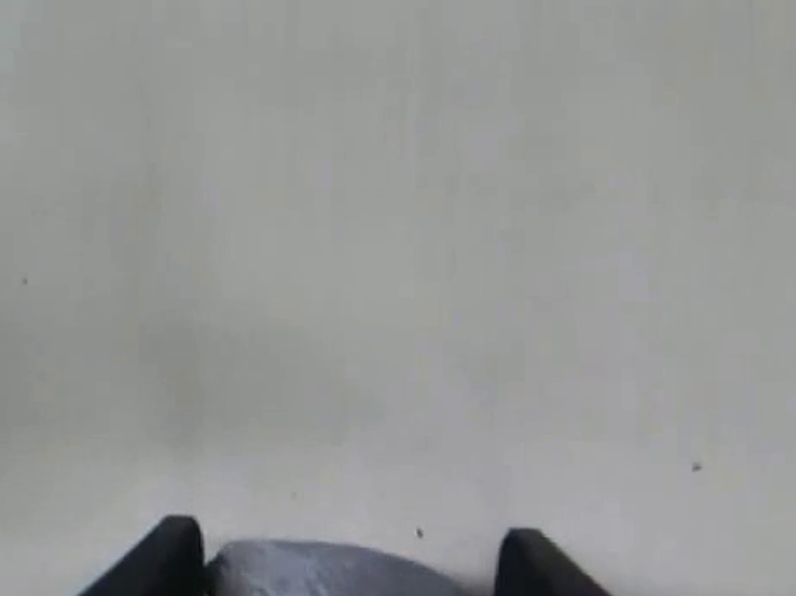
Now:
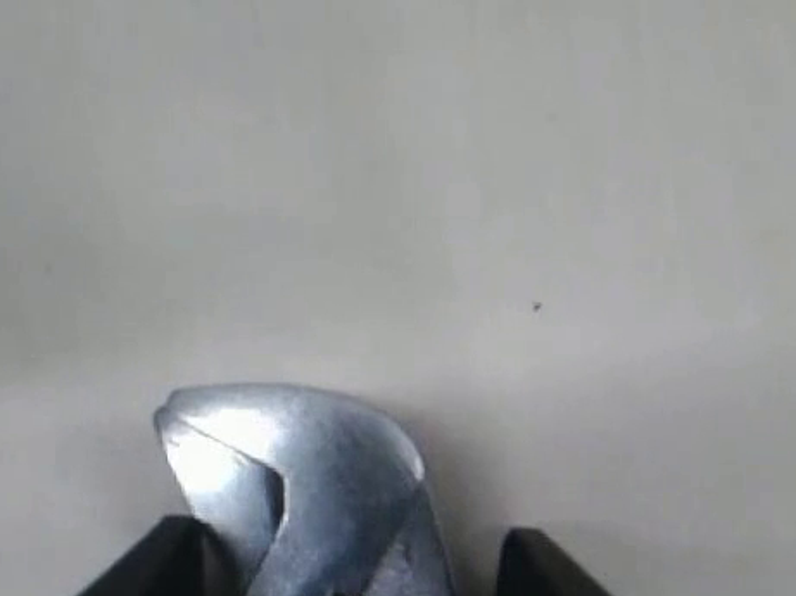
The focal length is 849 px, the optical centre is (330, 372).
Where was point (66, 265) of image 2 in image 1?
[231, 341]
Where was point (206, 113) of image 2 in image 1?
[381, 225]
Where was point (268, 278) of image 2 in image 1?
[412, 381]
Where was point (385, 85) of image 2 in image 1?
[553, 221]
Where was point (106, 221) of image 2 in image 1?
[273, 308]
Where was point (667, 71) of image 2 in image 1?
out of view
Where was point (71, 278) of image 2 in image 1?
[233, 354]
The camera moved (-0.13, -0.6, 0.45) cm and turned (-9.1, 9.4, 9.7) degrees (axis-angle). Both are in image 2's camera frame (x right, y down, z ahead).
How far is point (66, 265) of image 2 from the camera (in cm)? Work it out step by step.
Same point in image 1: (231, 341)
Lens distortion: small
With the camera's turn undone = (231, 341) rotated by (9.1, -9.4, -9.7) degrees = (67, 231)
Shift in y = 231 - 265 = -34 px
Pixels from centre = 231 - 372 = -141 px
Depth = (focal length * move down - pixels from centre * move ahead) / shift = (849 * (-0.6) - (-141) * 0.45) / (-34) = (-509.4 - (-63.45)) / (-34) = -445.95 / (-34) = 13.1 cm
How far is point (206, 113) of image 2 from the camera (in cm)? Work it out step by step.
Same point in image 1: (381, 225)
Lens distortion: small
With the camera's turn undone = (381, 225) rotated by (9.1, -9.4, -9.7) degrees = (202, 85)
Shift in y = 85 - 113 = -28 px
Pixels from centre = 85 - 372 = -287 px
Depth = (focal length * move down - pixels from centre * move ahead) / shift = (849 * (-0.6) - (-287) * 0.45) / (-28) = (-509.4 - (-129.15)) / (-28) = -380.25 / (-28) = 13.6 cm
